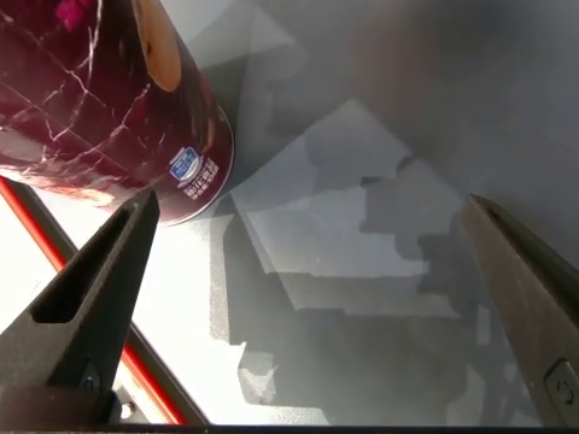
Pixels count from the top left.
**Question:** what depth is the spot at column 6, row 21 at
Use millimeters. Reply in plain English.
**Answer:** From where the picture was taken, the spot at column 6, row 21 is about 65 mm away.

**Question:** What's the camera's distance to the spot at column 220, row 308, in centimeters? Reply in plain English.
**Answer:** The distance from the camera to the spot at column 220, row 308 is 17.8 cm.

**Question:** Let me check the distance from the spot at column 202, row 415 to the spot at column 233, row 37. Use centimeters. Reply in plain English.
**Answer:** The actual distance between the spot at column 202, row 415 and the spot at column 233, row 37 is close to 18.2 cm.

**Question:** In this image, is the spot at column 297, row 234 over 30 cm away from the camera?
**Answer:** No

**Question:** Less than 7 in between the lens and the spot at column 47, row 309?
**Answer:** Yes

